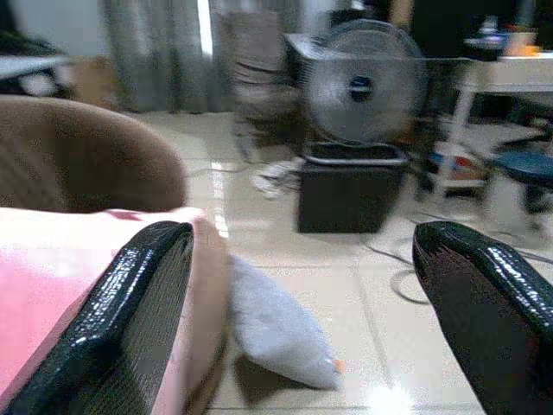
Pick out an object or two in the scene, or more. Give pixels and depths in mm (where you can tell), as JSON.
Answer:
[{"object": "black box", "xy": [350, 194]}, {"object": "grey cushion", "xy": [277, 334], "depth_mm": 755}]

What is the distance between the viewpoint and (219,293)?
78.4 centimetres

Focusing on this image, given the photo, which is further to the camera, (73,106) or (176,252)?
(73,106)

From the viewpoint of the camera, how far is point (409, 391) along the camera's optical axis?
0.922m

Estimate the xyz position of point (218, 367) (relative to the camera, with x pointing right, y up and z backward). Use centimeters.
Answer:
(-13.0, -38.2, -81.9)

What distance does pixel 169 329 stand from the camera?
3.29 inches

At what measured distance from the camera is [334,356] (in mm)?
1009

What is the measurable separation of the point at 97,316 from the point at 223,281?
2.562 ft

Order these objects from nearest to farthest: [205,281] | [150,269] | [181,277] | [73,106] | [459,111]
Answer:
[150,269]
[181,277]
[205,281]
[73,106]
[459,111]

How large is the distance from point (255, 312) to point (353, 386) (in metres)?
0.397

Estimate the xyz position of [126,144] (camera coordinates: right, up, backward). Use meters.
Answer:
(-0.380, 0.153, -0.906)

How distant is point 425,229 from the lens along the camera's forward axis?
95 millimetres

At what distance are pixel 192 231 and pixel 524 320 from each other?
8.2 cm

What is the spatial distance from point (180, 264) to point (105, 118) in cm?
95.6

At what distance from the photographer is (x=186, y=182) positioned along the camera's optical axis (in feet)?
3.323

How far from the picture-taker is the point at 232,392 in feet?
3.018

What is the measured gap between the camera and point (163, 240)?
0.081 metres

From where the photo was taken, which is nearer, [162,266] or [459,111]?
[162,266]
